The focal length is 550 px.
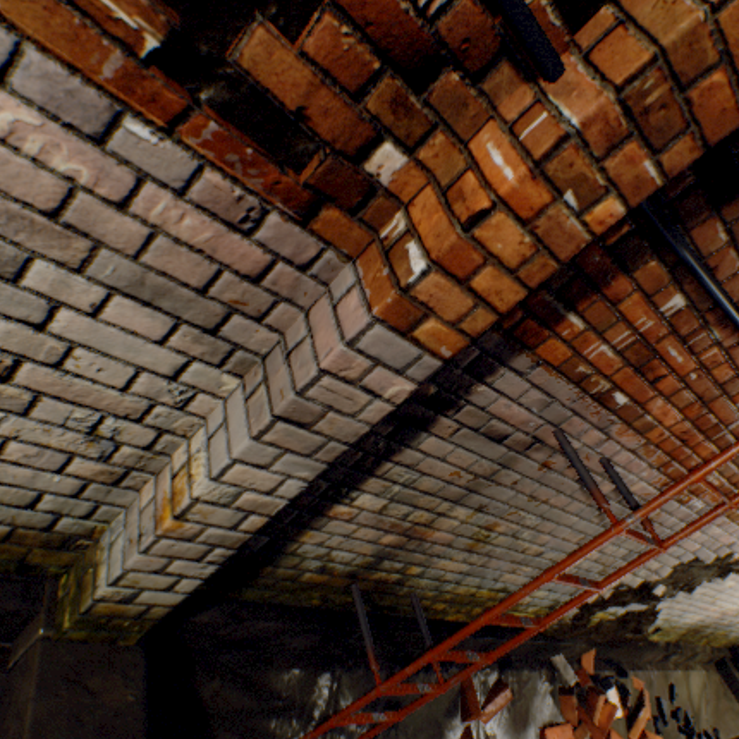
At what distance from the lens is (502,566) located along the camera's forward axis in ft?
9.65

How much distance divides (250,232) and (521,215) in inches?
23.4

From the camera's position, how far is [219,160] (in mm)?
1157

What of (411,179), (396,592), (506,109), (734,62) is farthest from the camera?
(396,592)

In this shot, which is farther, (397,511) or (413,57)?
(397,511)

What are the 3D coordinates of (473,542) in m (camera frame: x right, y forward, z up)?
(0.52, 2.64, -0.86)

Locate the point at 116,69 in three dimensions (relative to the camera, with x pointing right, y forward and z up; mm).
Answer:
(-416, 1003, 498)

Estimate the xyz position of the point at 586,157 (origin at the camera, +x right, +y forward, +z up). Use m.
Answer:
(0.42, 1.05, 0.41)

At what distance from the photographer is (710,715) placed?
6.14 metres

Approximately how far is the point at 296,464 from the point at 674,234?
120 cm

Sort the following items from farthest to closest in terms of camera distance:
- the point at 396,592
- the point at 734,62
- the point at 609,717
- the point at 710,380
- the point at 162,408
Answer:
the point at 609,717, the point at 396,592, the point at 710,380, the point at 162,408, the point at 734,62

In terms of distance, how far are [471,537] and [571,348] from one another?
121 centimetres

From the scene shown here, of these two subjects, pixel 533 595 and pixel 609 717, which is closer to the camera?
pixel 533 595

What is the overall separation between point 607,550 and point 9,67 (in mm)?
3426

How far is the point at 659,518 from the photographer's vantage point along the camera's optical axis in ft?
10.0

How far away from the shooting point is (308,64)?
1.03 metres

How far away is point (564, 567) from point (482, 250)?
1.29 meters

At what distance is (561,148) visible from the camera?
1026 millimetres

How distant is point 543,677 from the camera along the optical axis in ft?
13.1

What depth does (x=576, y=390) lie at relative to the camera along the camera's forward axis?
1.97 metres

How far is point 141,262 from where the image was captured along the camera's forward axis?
127 centimetres

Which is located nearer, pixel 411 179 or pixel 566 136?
pixel 566 136

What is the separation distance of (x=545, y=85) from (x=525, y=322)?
71 centimetres
